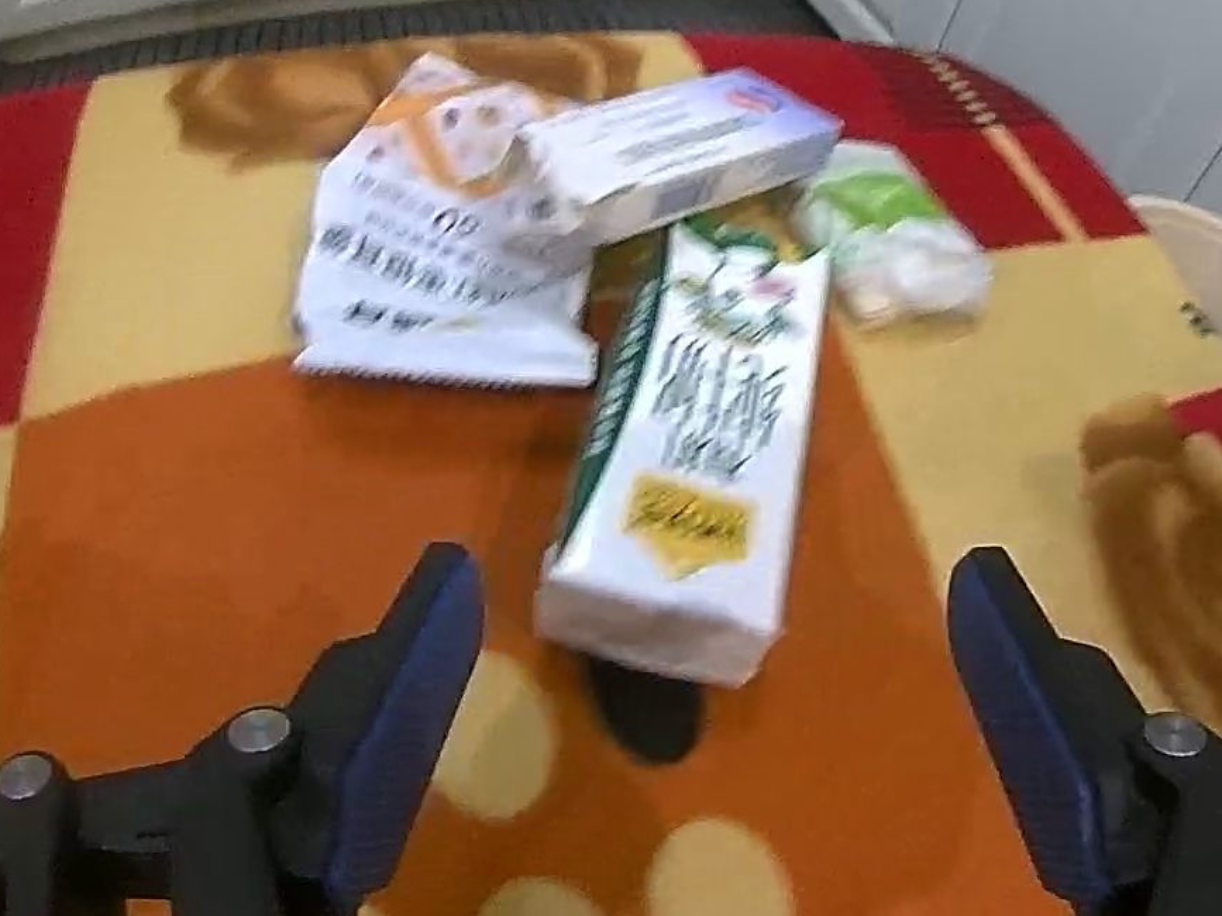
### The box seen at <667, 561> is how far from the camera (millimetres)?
171 mm.

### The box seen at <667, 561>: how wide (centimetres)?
4.9 cm.

